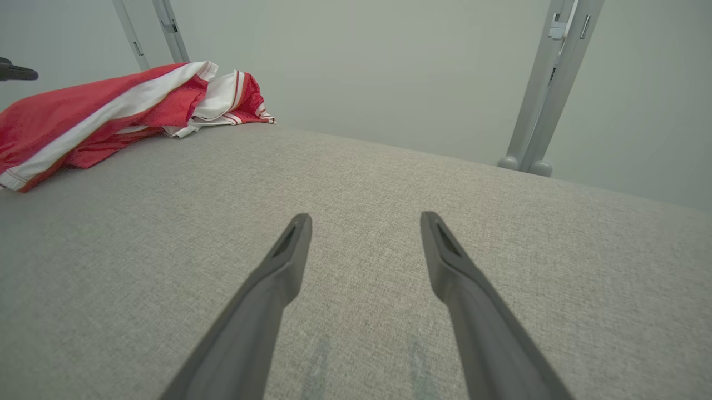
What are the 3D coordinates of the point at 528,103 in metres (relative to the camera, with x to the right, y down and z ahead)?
(0.308, -0.169, 0.484)

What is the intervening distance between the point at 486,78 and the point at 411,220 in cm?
41.5

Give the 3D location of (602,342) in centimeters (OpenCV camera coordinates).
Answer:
(12.7, 7.5, 13.5)

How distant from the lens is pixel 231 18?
663mm

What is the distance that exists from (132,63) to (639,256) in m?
1.022

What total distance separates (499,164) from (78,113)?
67.3 cm

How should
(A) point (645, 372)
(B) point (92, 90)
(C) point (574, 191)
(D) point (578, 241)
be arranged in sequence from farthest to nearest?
1. (B) point (92, 90)
2. (C) point (574, 191)
3. (D) point (578, 241)
4. (A) point (645, 372)

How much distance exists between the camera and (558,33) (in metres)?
0.417

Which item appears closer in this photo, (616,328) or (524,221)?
(616,328)

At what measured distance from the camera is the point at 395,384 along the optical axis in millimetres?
124

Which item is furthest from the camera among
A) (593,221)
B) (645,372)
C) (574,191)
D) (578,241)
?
(574,191)

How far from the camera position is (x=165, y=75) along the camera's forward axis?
1.220ft

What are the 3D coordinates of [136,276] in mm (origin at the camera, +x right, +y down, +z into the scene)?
(-149, 54, 181)

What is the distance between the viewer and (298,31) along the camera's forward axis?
607 millimetres

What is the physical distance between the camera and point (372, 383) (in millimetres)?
124

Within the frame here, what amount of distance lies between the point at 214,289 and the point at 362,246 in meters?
0.098

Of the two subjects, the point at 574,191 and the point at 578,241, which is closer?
the point at 578,241

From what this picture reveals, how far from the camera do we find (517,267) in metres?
0.174

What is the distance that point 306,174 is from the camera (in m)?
0.278

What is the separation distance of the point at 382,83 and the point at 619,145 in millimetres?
446

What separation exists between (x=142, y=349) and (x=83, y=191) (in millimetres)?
234

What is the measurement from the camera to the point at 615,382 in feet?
0.395

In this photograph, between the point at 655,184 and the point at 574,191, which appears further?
the point at 655,184
